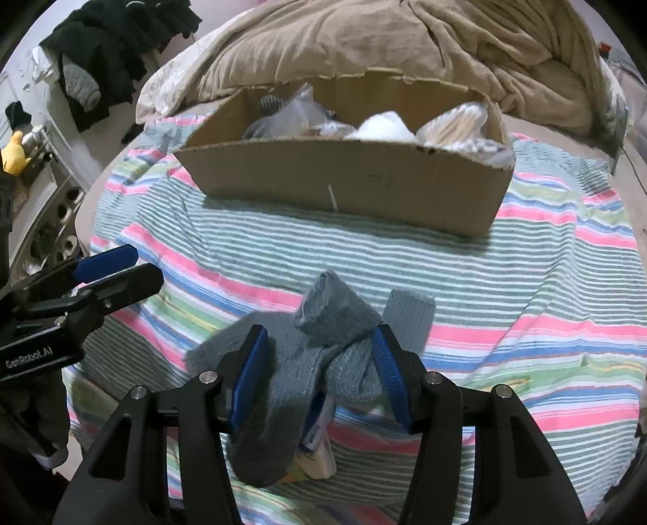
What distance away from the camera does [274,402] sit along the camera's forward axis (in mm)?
98

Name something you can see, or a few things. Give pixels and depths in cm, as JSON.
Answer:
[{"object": "small blue-and-white packet", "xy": [318, 428], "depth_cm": 11.9}, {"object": "cardboard box", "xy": [364, 178], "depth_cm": 14.3}, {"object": "grey sock", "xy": [311, 360], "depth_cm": 11.0}]

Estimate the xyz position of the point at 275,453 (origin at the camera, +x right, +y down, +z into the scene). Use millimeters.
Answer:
(-20, 84, 87)

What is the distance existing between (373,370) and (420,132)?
17.5 cm

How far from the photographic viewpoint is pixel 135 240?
0.195 metres

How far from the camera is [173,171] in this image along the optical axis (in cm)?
24.6

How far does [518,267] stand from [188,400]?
19.6 cm

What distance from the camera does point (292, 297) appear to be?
17.5cm

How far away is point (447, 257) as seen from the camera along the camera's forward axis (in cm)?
15.2

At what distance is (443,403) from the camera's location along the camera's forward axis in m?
0.061

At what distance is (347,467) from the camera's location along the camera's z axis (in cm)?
12.1

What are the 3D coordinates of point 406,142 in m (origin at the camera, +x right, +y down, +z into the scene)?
(0.043, -0.061, 0.109)

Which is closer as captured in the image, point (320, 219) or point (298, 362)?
point (298, 362)

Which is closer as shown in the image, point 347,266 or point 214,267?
point 347,266

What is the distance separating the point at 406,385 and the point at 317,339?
0.051 metres

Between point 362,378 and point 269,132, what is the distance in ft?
0.669

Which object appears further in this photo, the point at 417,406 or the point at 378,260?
the point at 378,260

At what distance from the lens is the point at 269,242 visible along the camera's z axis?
0.608 ft
